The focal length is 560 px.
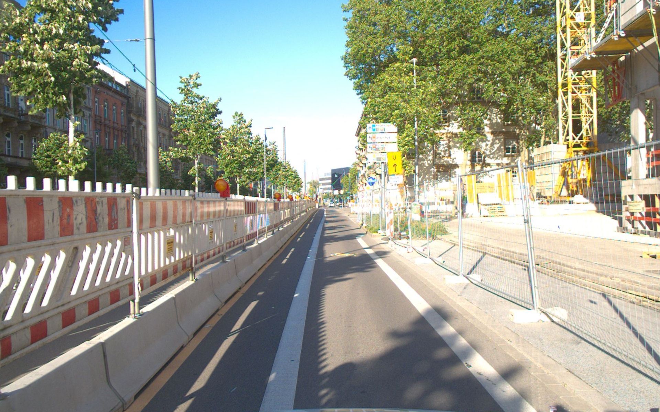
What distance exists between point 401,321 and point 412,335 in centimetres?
78

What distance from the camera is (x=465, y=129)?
52.3 meters

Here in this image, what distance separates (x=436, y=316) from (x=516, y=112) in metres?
49.4

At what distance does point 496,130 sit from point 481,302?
174 feet

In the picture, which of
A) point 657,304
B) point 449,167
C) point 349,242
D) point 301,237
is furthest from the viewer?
point 449,167

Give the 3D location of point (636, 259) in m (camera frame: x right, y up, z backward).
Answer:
(6.75, -1.21, -12.47)

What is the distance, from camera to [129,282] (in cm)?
471

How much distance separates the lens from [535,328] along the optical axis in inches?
274

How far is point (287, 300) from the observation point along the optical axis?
895 centimetres

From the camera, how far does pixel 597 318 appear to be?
7.30 metres

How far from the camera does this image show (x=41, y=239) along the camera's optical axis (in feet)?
10.6

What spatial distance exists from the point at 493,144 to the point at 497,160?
175 cm

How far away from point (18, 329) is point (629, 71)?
2758 cm

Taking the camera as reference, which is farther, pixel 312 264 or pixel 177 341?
pixel 312 264

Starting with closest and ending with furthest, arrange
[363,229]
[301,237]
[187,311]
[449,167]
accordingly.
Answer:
[187,311] → [301,237] → [363,229] → [449,167]

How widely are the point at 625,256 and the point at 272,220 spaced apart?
9.87 metres

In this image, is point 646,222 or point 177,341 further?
point 646,222

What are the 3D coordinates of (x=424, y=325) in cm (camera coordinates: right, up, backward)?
(116, -153, -724)

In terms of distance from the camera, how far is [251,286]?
34.4 ft

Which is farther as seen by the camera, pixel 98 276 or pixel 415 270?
pixel 415 270

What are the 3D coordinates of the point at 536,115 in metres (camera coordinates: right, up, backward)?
(19.84, 8.22, -54.86)

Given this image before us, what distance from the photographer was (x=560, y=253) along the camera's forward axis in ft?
47.1

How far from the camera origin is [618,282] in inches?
367
